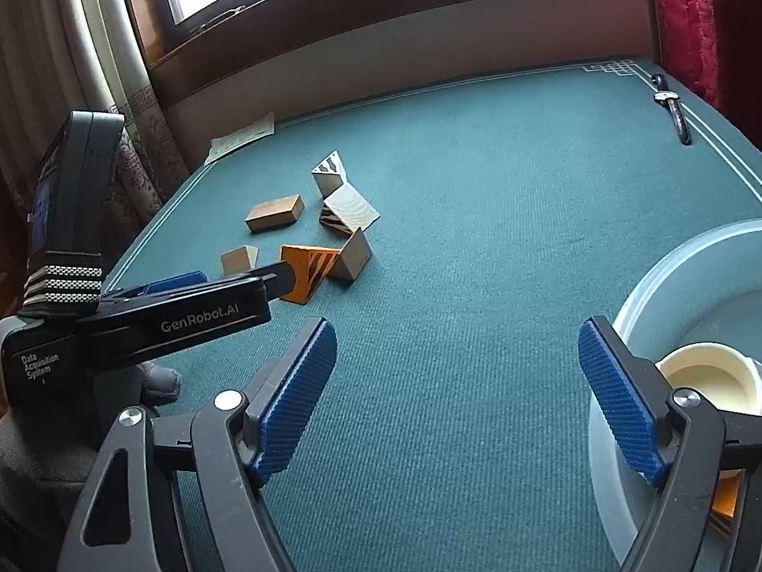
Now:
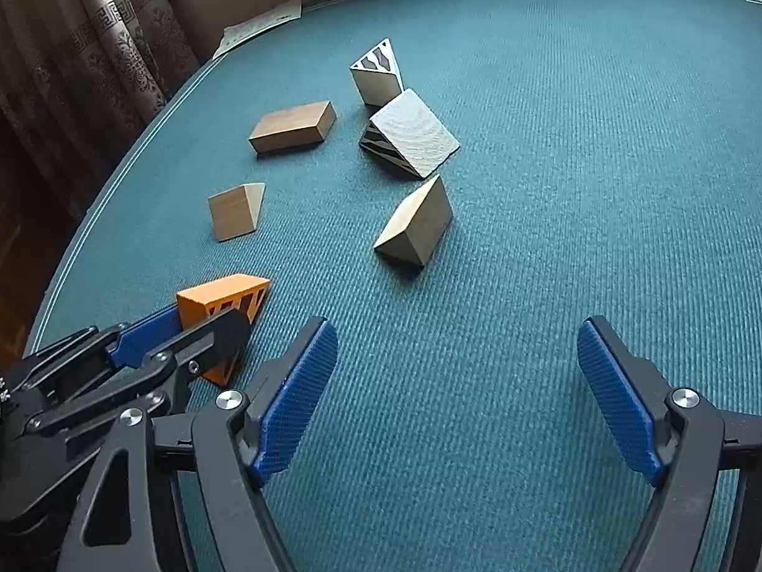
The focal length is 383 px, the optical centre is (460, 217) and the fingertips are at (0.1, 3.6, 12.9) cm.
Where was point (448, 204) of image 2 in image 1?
[368, 246]
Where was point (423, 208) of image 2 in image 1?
[351, 244]
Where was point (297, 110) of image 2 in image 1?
[277, 202]
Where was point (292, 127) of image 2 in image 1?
[274, 212]
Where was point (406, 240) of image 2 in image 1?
[343, 264]
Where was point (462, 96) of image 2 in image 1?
[385, 185]
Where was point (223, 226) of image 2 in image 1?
[231, 272]
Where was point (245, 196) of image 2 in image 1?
[246, 253]
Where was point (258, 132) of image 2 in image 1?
[251, 216]
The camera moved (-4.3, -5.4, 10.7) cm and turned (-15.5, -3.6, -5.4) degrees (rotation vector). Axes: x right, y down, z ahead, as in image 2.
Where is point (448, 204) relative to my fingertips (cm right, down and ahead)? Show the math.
In image 1: (368, 246)
Lens distortion: small
With the camera's turn undone = (368, 246) rotated by (15.5, 3.6, 5.4) degrees = (394, 134)
Parallax in y = 134 − 204 = -70 px
Pixels from centre = 134 − 217 = -83 px
Depth = (focal length × move down − pixels from centre × move ahead) ÷ parallax = (383 × (-5.4) − (-83) × 10.7) ÷ (-70) = (-2068.2 − (-888.1)) ÷ (-70) = -1180.1 ÷ (-70) = 16.9 cm
Right of the camera = (x − centre x) × depth ÷ focal length = (448 − 460) × 16.9 ÷ 383 = -0.5 cm
Down from the camera = (y − centre y) × depth ÷ focal length = (204 − 217) × 16.9 ÷ 383 = -0.6 cm
From the fingertips = (right, down, depth) − fingertips = (-0.5, -0.6, 16.9) − (0.1, 3.6, 12.9) = (-0.6, -4.2, 4.0) cm
Would the fingertips close on that exact spot? no
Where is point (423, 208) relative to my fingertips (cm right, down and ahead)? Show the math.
In image 1: (351, 244)
Lens distortion: small
With the camera's turn undone = (351, 244) rotated by (15.5, 3.6, 5.4) degrees = (378, 130)
Parallax in y = 130 − 208 = -78 px
Pixels from centre = 130 − 217 = -87 px
Depth = (focal length × move down − pixels from centre × move ahead) ÷ parallax = (383 × (-5.4) − (-87) × 10.7) ÷ (-78) = (-2068.2 − (-930.9)) ÷ (-78) = -1137.3 ÷ (-78) = 14.6 cm
Right of the camera = (x − centre x) × depth ÷ focal length = (423 − 460) × 14.6 ÷ 383 = -1.4 cm
Down from the camera = (y − centre y) × depth ÷ focal length = (208 − 217) × 14.6 ÷ 383 = -0.3 cm
From the fingertips = (right, down, depth) − fingertips = (-1.4, -0.3, 14.6) − (0.1, 3.6, 12.9) = (-1.5, -3.9, 1.7) cm
Would the fingertips close on that exact spot? no
